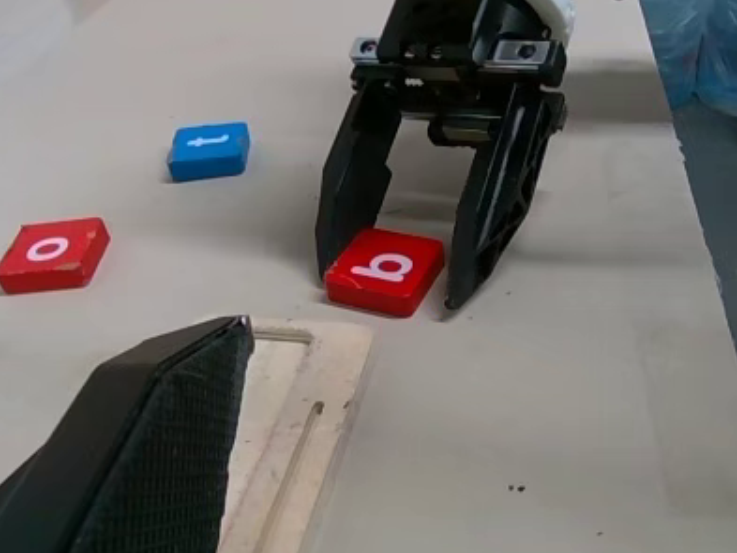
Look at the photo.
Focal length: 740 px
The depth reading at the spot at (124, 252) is 28.8 centimeters.
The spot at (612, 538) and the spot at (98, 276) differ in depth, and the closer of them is the spot at (612, 538).
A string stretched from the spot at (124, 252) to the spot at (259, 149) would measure 8.4 centimeters.
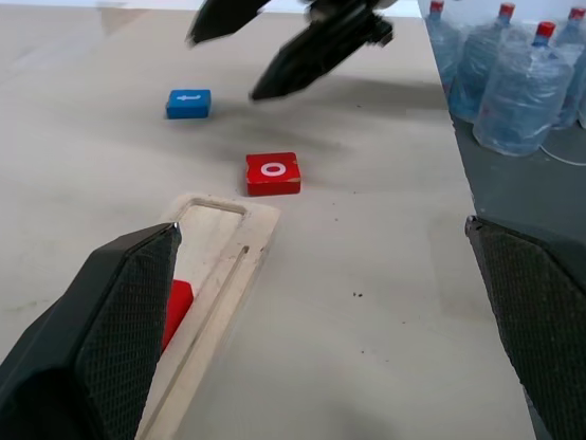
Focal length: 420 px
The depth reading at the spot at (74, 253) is 20.5 centimeters.
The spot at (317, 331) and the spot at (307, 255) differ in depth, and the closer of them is the spot at (317, 331).
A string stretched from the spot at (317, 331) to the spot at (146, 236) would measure 10.3 centimeters.
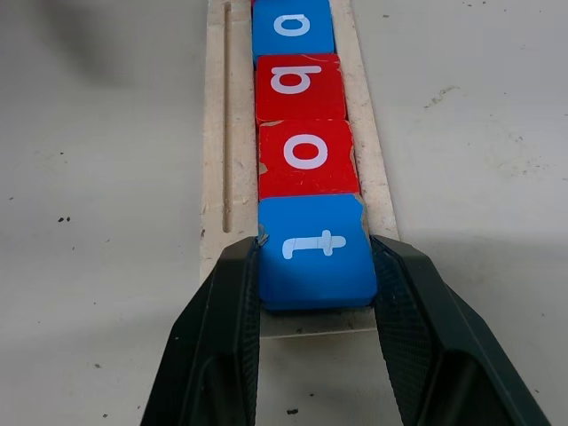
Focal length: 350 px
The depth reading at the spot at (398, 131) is 12.9 centimeters.
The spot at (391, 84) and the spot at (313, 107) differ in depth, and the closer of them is the spot at (313, 107).
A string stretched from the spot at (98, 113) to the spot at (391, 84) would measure 11.6 centimeters.
